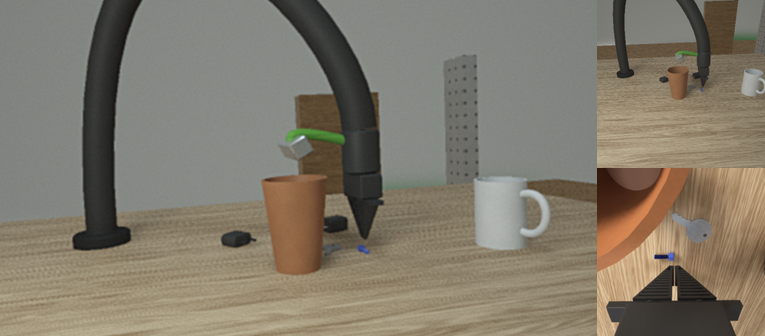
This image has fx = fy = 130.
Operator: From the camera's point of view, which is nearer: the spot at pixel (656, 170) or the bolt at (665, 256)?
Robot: the spot at pixel (656, 170)
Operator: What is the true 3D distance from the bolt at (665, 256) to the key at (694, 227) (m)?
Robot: approximately 0.049m
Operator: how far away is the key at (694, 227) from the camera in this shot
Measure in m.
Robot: approximately 0.141m
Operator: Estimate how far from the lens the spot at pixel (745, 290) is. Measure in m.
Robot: approximately 0.198m
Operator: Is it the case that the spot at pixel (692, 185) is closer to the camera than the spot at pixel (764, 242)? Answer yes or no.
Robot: yes
